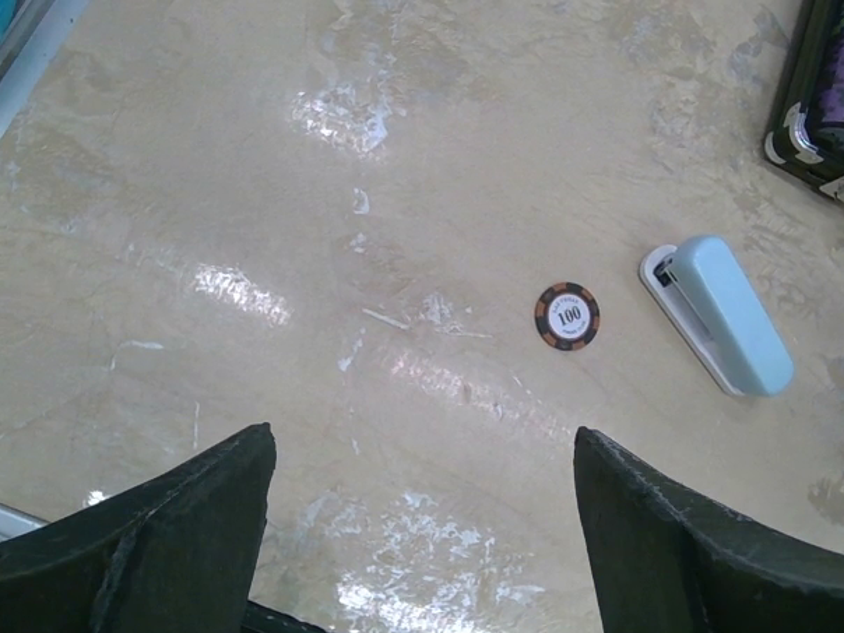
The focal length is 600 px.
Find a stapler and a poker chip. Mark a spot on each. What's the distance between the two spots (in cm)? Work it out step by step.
Stapler: pixel (721, 315), depth ≈ 32.6 cm
Poker chip: pixel (568, 316), depth ≈ 35.0 cm
Offset in the image plane ≈ 8.0 cm
Depth offset = 35.0 - 32.6 = 2.4 cm
Distance = √(offset in the image plane² + depth offset²) = √(8.0² + 2.4²) = 8.4 cm
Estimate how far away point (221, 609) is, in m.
0.112
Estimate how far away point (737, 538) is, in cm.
8.1
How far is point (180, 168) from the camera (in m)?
0.307
